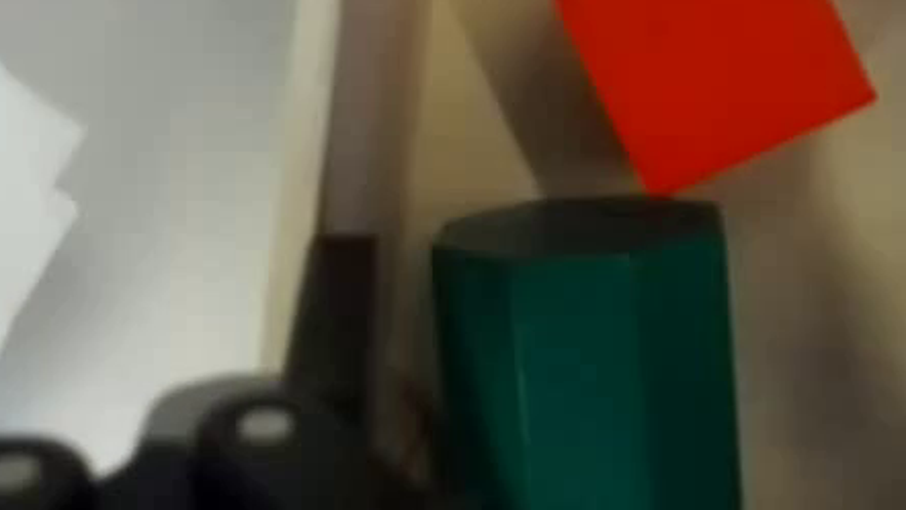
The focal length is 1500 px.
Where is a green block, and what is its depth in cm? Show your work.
Pixel: (583, 295)
Edges: (448, 397), (733, 379)
Apparent size = sqrt((733 - 448)^2 + (397 - 379)^2) = 286 px
Actual size: about 3.6 cm
Depth = focal length * actual size / apparent size = 1500 * 3.6 / 286 = 18.9 cm
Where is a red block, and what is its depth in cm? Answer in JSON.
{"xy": [702, 19], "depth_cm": 19.3}
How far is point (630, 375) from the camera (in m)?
0.18
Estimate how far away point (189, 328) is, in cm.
24.1
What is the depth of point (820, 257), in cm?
22.0
